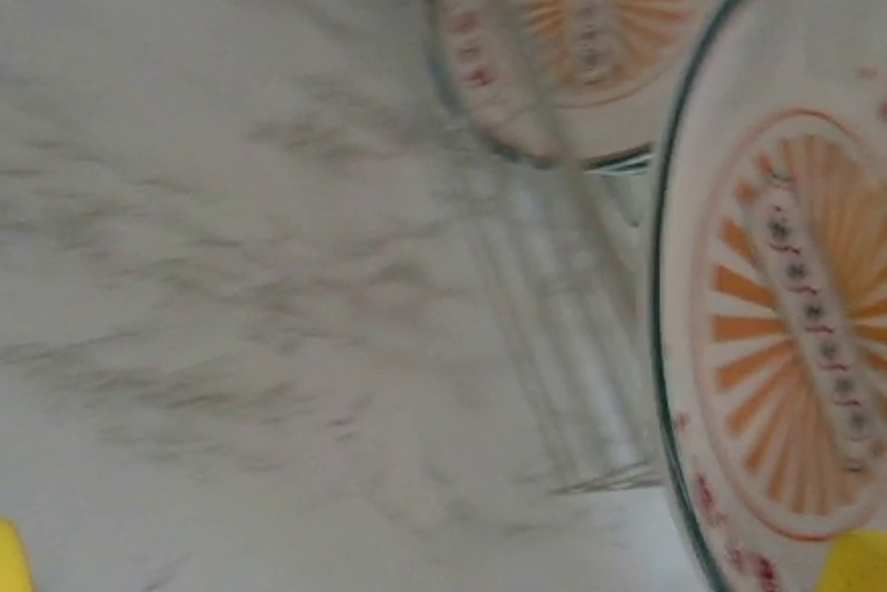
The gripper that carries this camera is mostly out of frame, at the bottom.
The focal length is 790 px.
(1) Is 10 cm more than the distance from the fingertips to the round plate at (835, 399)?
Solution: No
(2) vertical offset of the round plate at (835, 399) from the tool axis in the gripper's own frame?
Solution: Down: 6.2 cm
